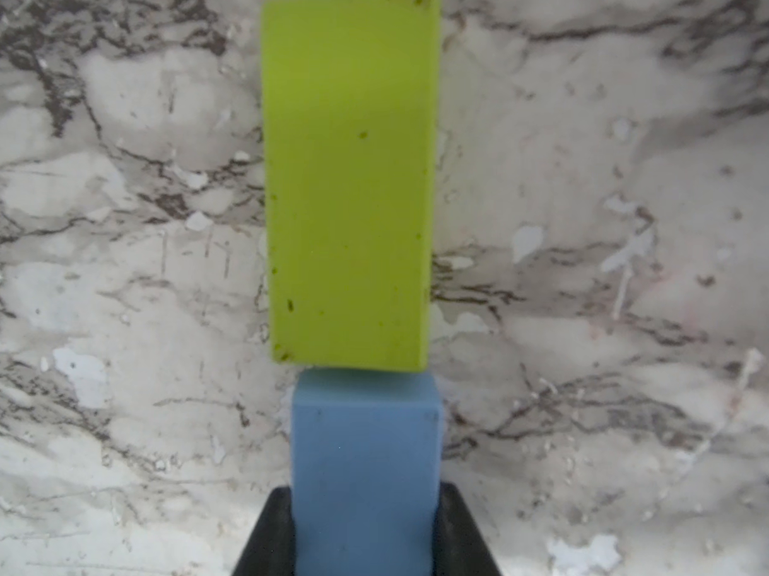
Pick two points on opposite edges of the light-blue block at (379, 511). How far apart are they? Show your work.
Physical span: about 2.7 cm
Opposite edges: (292, 511), (434, 511)
Apparent span = 434 - 292 = 142 px
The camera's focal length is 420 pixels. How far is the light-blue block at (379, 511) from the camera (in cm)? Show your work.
Depth = focal length * physical span / apparent span = 420 * 2.7 / 142 = 8.0 cm
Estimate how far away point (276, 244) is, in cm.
7.8
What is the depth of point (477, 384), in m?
0.092
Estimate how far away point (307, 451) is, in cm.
7.8
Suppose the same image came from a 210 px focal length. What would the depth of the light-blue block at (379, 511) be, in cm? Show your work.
Depth = focal length * physical span / apparent span = 210 * 2.7 / 142 = 4.0 cm
